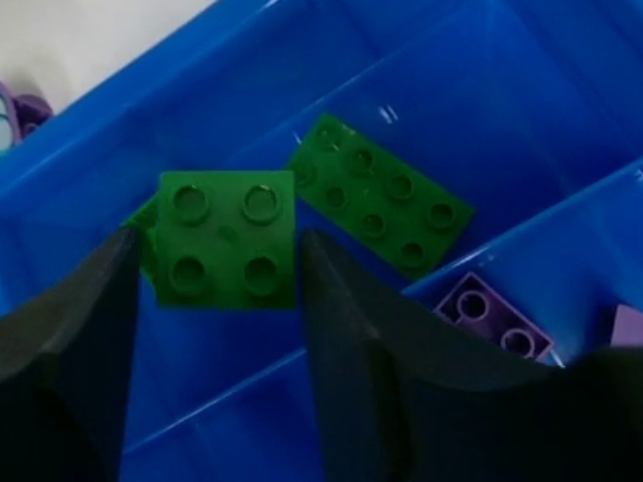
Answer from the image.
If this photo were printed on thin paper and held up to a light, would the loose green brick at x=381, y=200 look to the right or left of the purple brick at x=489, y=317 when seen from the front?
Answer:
Left.
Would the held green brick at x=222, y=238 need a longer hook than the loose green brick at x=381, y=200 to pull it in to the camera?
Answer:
No.
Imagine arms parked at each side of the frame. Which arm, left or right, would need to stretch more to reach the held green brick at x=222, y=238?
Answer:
Right.
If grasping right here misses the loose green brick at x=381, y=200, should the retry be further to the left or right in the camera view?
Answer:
Right.
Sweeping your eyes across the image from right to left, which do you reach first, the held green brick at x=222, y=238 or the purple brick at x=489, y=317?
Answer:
The purple brick.
